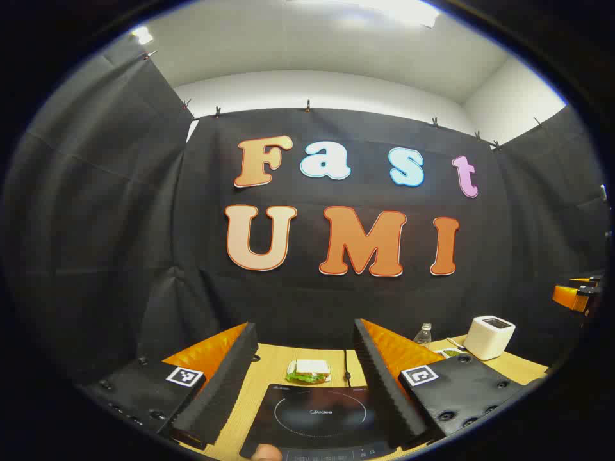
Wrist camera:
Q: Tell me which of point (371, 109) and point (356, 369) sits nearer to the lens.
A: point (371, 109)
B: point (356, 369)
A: B: point (356, 369)
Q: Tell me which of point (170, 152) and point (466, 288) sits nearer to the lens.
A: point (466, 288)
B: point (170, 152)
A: A: point (466, 288)
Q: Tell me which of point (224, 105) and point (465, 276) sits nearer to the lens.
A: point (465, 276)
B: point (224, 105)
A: A: point (465, 276)
